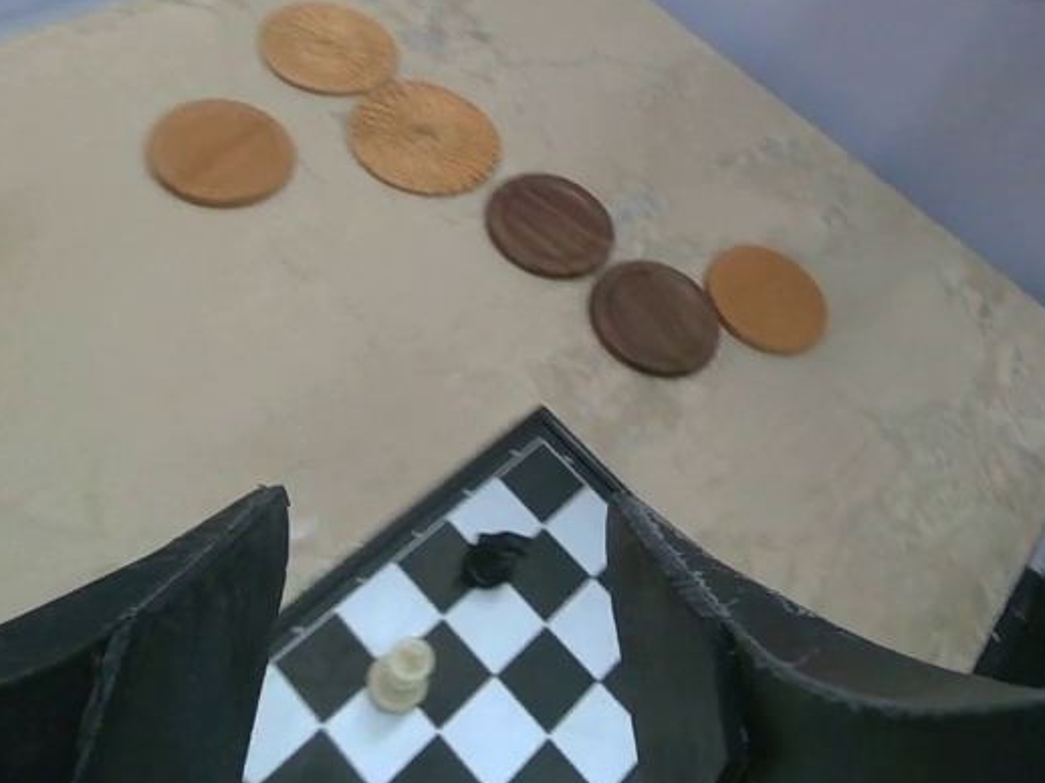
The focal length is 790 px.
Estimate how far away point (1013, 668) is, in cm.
44.3
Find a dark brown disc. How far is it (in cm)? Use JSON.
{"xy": [652, 317], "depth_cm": 51.3}
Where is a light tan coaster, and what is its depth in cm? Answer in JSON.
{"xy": [218, 154], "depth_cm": 50.0}
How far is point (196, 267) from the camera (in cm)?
46.1
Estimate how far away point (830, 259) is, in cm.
59.0
